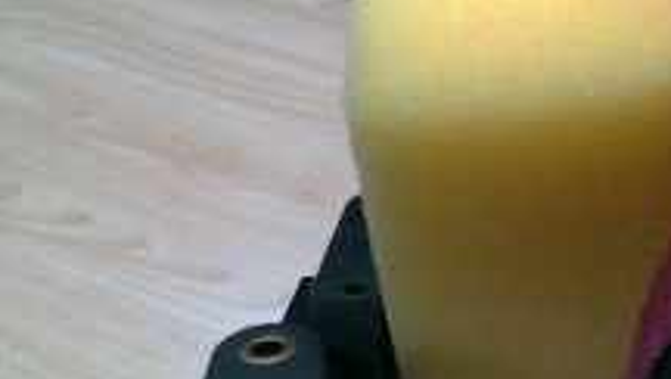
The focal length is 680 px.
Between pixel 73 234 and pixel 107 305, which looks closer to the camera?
pixel 107 305

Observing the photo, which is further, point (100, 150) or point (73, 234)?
point (100, 150)

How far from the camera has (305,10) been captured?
478 millimetres

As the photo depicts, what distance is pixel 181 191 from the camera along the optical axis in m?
0.359

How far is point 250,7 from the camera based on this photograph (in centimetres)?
49.2

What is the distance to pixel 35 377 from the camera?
289mm

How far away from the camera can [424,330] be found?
5.8 centimetres

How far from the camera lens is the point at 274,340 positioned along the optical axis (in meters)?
0.075

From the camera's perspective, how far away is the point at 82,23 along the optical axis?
0.503 meters

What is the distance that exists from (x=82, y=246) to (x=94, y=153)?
7.1 cm

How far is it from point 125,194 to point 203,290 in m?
0.084

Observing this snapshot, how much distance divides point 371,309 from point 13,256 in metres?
0.309

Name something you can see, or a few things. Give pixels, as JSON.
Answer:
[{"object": "sponge", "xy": [529, 159]}]

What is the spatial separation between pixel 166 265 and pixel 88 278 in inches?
1.36

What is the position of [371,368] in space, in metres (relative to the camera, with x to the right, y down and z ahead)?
(0.004, 0.020, 0.076)

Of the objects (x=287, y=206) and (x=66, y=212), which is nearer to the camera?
(x=287, y=206)

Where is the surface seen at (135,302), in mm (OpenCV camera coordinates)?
(-84, 49, 309)

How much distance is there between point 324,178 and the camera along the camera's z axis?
34.9 centimetres
